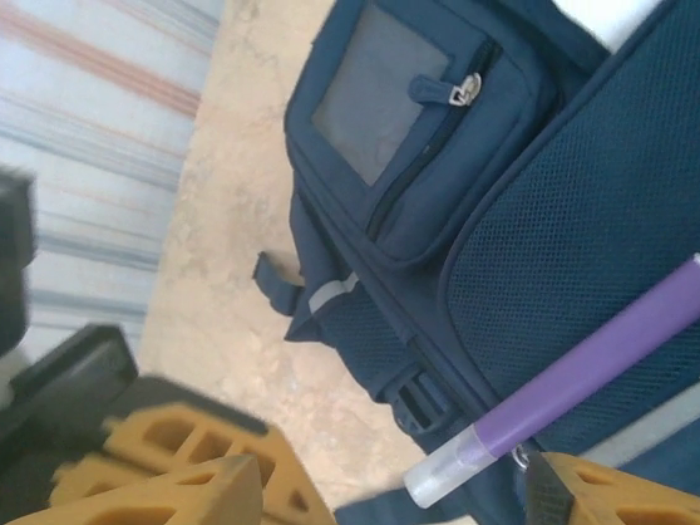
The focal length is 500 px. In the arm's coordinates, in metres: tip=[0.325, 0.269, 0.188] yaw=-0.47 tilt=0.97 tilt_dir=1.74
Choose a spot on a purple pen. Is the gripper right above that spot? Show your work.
Purple pen: pixel (583, 377)
Going straight down, the gripper lands at: (598, 455)
Error right in the picture ≈ 0.003 m
Error up in the picture ≈ 0.026 m
Picture right, in the arm's axes = (cos(yaw), sin(yaw)) = (cos(-0.47), sin(-0.47)) = (0.892, -0.453)
Picture up, in the arm's axes = (-sin(yaw), cos(yaw)) = (0.453, 0.892)
Move = error right · picture right + error up · picture up = 0.003 · (0.892, -0.453) + 0.026 · (0.453, 0.892) = (0.014, 0.022) m
Target = tip + move = (0.325, 0.269) + (0.014, 0.022) = (0.339, 0.291) m
Length of the move = √(0.014² + 0.022²) = 0.026 m
Lined up (within 0.02 m)? 0.026 ≥ 0.02, so no
